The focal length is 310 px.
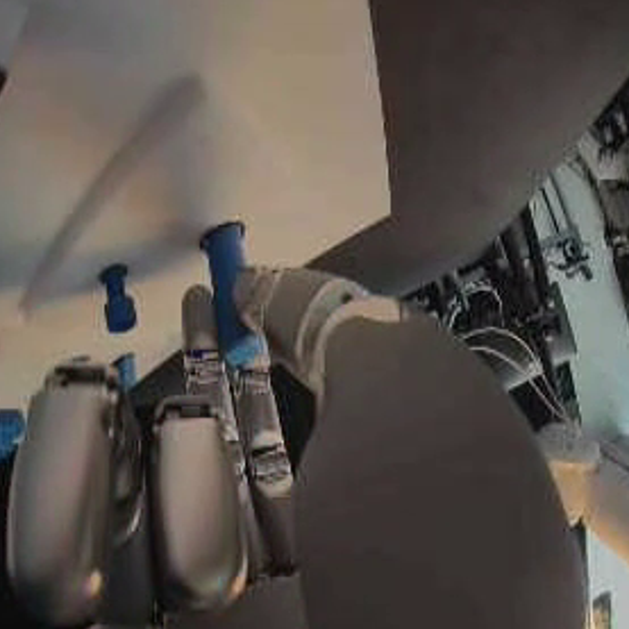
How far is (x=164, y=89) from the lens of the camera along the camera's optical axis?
0.074 m

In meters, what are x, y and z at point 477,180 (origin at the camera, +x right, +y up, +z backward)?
(0.134, 0.095, -0.231)

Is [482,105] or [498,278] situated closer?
[482,105]

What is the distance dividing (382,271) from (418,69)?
0.259 m

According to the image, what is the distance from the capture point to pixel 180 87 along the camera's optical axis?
7.6 cm

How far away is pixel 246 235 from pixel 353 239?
106mm

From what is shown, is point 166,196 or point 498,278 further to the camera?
point 498,278

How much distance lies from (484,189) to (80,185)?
0.963ft

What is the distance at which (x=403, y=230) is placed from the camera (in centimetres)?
27.0

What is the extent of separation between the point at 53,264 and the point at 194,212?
5.9cm

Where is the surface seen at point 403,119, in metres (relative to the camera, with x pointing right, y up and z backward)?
(0.041, 0.076, -0.136)

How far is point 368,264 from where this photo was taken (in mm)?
318

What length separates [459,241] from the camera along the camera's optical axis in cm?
39.0

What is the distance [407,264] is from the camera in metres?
0.389

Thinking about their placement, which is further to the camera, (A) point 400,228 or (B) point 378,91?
(A) point 400,228

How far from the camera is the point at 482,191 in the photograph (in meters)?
0.256

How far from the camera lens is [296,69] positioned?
0.091 meters

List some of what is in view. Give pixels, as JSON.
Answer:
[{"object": "blue peg", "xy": [230, 294]}, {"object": "board", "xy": [126, 55]}]
